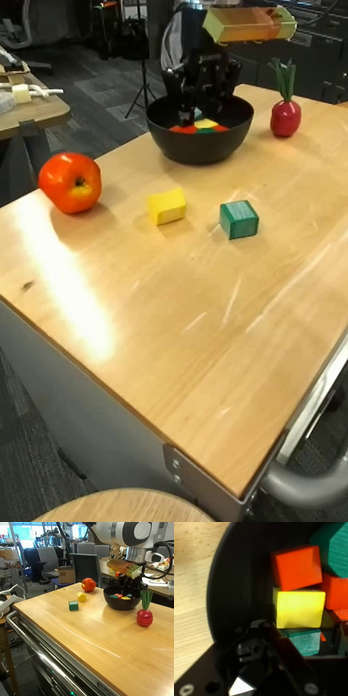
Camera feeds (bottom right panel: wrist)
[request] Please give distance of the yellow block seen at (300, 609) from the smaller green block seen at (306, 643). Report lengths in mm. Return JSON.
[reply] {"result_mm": 29}
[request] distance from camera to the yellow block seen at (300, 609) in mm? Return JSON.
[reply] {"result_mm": 138}
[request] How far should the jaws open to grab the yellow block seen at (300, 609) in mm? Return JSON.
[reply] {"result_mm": 38}
